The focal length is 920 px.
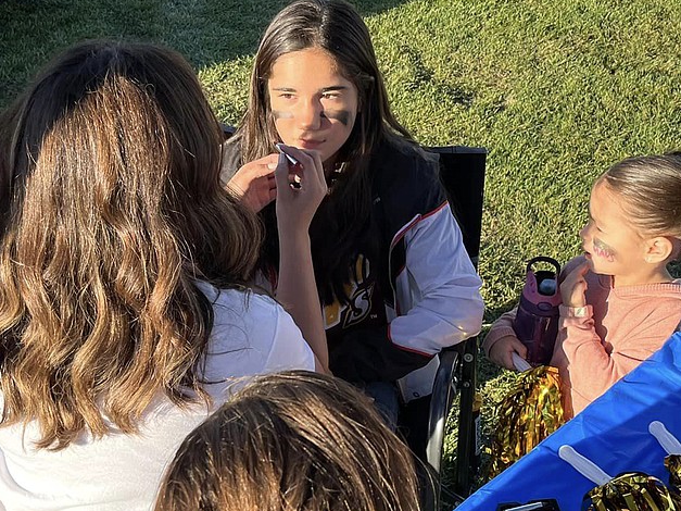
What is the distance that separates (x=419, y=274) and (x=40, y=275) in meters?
1.08

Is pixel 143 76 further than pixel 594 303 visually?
No

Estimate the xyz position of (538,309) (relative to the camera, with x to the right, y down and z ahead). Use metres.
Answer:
(0.53, 0.14, 2.46)

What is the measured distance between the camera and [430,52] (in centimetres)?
526

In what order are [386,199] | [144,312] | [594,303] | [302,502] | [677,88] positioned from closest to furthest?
1. [302,502]
2. [144,312]
3. [386,199]
4. [594,303]
5. [677,88]

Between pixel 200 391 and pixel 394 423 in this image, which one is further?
pixel 394 423

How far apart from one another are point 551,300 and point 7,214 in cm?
156

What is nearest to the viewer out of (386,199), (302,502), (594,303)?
(302,502)

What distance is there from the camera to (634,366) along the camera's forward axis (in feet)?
7.65

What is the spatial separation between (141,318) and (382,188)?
38.5 inches

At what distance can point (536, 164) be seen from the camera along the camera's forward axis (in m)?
4.22

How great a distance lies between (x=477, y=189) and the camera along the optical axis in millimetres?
2447

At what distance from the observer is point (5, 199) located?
4.38 ft

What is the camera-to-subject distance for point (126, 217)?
1.24 meters

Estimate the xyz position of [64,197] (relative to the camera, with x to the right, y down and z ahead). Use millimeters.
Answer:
(-378, -79, 1248)

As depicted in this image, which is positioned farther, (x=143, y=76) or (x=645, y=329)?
(x=645, y=329)

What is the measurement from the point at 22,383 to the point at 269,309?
0.37 m

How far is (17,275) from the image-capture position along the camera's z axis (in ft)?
4.22

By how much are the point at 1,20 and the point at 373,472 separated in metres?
5.29

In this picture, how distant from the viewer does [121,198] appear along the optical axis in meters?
1.24

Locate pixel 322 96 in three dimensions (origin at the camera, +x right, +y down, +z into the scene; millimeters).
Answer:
(-44, -370, 2136)

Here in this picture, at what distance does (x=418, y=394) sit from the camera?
2389mm

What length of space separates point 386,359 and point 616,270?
682 mm
